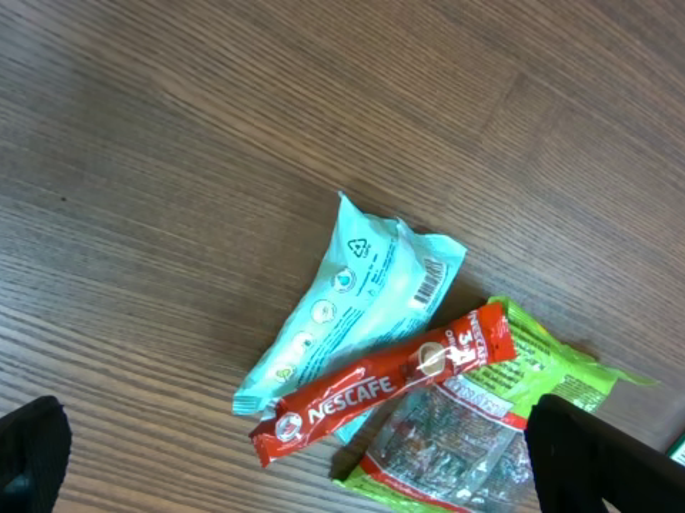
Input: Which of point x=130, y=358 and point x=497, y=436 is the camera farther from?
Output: point x=497, y=436
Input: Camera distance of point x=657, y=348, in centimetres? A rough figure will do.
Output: 36
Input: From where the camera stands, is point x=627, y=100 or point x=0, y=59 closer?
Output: point x=0, y=59
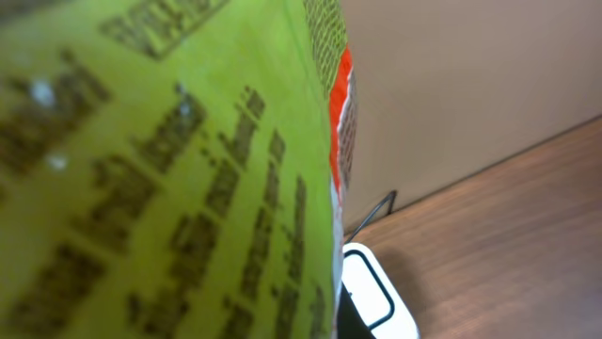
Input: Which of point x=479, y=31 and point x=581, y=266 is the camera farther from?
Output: point x=581, y=266
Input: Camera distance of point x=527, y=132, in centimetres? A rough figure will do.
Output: 45
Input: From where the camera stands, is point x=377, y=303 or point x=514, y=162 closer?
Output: point x=377, y=303
